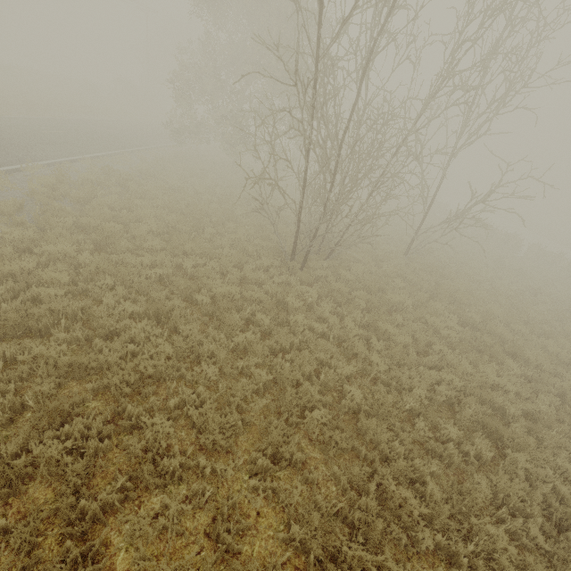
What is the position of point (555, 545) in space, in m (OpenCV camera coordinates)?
(4.50, 4.34, 4.76)

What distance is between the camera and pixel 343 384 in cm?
677

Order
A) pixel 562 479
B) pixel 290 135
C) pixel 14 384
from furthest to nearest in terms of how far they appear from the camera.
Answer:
pixel 290 135 → pixel 562 479 → pixel 14 384

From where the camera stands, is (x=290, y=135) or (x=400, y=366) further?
(x=290, y=135)

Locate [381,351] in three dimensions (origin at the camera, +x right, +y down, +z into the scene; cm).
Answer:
(268, 183, 797)

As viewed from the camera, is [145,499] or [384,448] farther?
[384,448]

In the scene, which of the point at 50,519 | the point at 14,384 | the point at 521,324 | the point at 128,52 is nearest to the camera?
the point at 50,519

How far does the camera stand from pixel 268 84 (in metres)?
18.4

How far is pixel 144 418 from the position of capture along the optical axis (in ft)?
14.3

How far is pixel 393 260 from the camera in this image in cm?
1453

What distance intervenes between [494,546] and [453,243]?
21.3 meters

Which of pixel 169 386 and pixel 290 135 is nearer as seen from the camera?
pixel 169 386

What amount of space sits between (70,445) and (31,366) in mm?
2032

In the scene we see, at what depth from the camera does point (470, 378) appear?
7926 mm

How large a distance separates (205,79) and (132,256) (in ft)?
57.1

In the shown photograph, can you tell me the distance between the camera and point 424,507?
4555mm

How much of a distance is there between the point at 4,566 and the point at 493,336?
12.9m

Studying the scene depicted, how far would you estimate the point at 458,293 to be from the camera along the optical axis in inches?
486

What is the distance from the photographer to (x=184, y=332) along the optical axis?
21.1 feet

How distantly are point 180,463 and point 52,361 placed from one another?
2821 millimetres

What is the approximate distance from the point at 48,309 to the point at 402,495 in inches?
281

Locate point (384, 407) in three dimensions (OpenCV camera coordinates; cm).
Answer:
(208, 254, 596)
